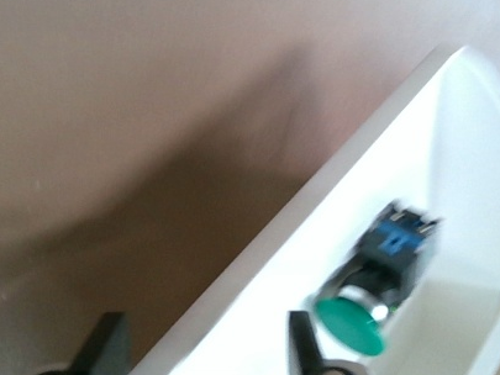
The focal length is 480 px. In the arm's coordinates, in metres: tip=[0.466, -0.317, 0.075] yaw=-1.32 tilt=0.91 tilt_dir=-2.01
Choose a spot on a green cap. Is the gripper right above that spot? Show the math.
Green cap: at (342, 316)
Going straight down, the gripper lands at: (208, 335)
Error right in the image ≈ 0.083 m
Error up in the image ≈ -0.066 m (measured in the arm's xy plane; from this camera angle, the point appears above the landing spot)
Image right, in the arm's axes = (cos(yaw), sin(yaw)) = (cos(-1.32), sin(-1.32)) = (0.248, -0.969)
Image up, in the arm's axes = (-sin(yaw), cos(yaw)) = (0.969, 0.248)
Move = error right × image right + error up × image up = 0.083 × (0.248, -0.969) + (-0.066) × (0.969, 0.248) = (-0.043, -0.097) m
Target = tip + move = (0.466, -0.317) + (-0.043, -0.097) = (0.423, -0.414) m
Distance to move = √((-0.043)² + (-0.097)²) = 0.106 m
Lined up (within 0.02 m)? 0.106 ≥ 0.02, so no
